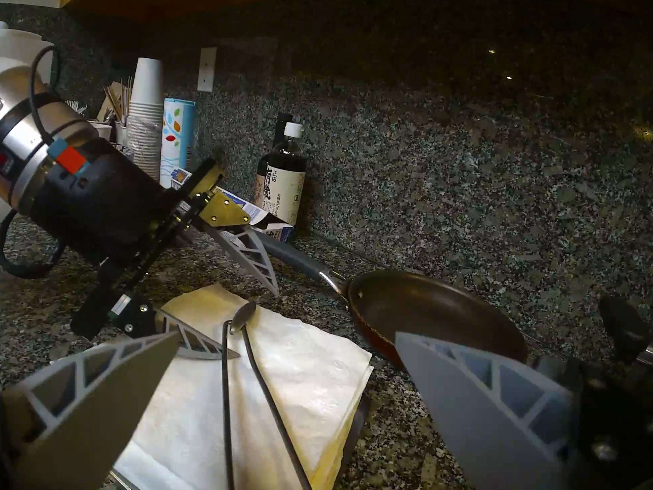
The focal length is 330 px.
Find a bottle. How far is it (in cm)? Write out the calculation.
Pixel: (285, 163)
Endpoints: (266, 170), (305, 175)
Size in the image = √((305 - 266)² + (175 - 170)²) = 39 px
True size ≈ 6.6 cm
Distance = focal length × true size / size in the image = 330 × 6.6 / 39 = 55.8 cm
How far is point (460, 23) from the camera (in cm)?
41.4
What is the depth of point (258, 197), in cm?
61.2
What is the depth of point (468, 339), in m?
0.376
